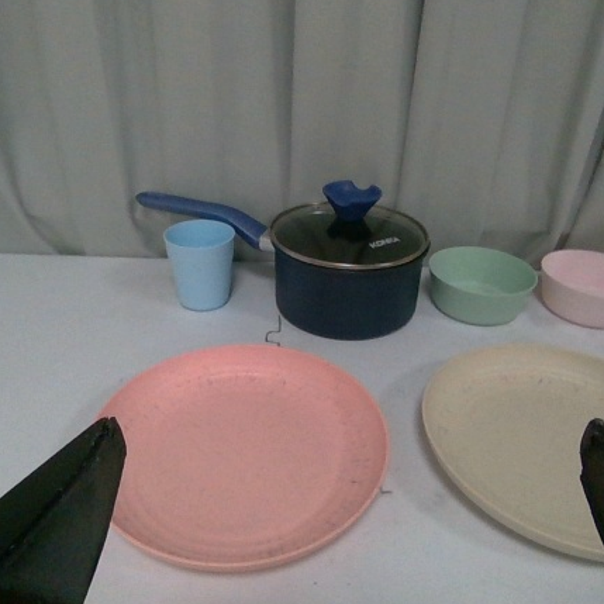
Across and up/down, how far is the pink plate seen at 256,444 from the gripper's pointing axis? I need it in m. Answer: The alignment correction needed for the pink plate seen at 256,444 in the tool frame is 0.035 meters to the left and 0.252 meters down.
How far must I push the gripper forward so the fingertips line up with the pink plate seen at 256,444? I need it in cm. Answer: Approx. 25.8 centimeters.
